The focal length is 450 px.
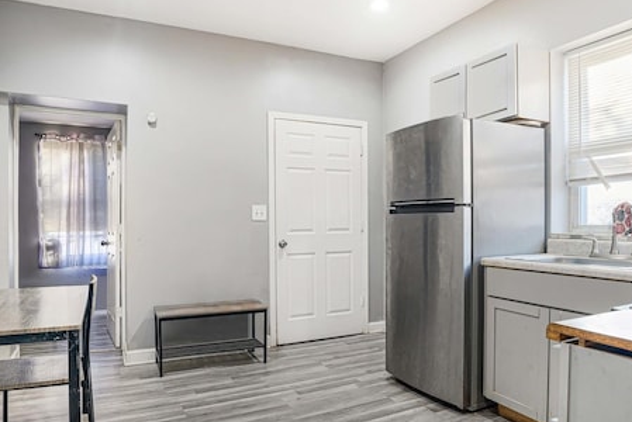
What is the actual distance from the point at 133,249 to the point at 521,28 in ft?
10.7

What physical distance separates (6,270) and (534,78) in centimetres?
387

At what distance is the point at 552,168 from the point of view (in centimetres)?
304

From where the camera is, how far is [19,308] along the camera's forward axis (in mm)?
1804

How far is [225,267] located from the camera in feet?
12.6

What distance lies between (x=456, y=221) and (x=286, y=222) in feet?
5.94

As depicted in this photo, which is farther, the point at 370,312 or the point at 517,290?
the point at 370,312

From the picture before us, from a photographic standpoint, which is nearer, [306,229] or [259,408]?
[259,408]

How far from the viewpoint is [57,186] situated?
4.94m

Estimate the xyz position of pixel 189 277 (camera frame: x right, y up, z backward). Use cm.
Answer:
(-106, -56, -370)

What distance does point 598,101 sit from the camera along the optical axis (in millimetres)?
2907

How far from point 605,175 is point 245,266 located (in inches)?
106

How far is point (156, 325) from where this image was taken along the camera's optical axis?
3.33 metres

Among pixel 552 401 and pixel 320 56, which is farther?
pixel 320 56

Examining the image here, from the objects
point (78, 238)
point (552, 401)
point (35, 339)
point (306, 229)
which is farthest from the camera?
point (78, 238)

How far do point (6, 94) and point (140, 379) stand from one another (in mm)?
2279

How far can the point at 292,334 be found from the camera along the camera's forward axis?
4107 millimetres

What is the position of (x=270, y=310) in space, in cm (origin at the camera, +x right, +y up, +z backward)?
(-41, -89, -400)

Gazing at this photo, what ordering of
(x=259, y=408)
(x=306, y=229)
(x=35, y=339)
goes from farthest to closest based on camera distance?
(x=306, y=229) > (x=259, y=408) > (x=35, y=339)

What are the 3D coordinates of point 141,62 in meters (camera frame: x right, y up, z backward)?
(-1.40, 1.19, -3.58)

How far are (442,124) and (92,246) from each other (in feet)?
13.7

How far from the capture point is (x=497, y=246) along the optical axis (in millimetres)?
2769

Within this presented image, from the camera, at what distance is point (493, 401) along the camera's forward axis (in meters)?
2.70
